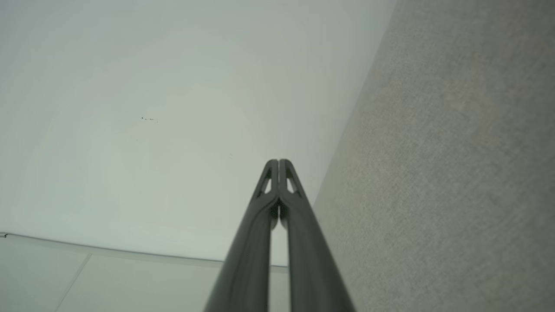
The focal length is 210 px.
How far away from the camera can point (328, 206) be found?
39.4cm

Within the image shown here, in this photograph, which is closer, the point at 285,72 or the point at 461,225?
the point at 461,225

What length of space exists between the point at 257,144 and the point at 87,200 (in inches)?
24.57

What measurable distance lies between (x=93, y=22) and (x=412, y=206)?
0.68 metres

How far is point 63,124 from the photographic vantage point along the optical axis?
565 millimetres

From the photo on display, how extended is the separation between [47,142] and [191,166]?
1.368ft

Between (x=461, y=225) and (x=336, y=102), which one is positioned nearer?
(x=461, y=225)

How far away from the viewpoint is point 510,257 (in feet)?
0.36

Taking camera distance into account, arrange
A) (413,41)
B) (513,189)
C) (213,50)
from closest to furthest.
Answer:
(513,189), (413,41), (213,50)

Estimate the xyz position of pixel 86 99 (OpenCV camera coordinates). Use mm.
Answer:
(-494, -139, 534)

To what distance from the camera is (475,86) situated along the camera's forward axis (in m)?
0.14

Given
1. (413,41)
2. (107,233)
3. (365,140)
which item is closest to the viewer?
(413,41)

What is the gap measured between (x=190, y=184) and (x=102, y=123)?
0.962 ft

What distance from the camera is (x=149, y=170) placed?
647 mm

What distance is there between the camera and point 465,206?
140 millimetres

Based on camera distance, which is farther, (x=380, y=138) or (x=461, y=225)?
(x=380, y=138)

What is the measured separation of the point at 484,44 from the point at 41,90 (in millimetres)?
836

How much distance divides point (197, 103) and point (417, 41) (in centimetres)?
51.0

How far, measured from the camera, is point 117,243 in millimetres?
813

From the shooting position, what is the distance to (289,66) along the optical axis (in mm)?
528

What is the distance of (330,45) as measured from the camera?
0.50 m

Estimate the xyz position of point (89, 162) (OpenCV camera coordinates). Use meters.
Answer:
(-0.569, 0.029, 0.627)

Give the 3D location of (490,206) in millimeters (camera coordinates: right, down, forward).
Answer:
(132, 33, 125)
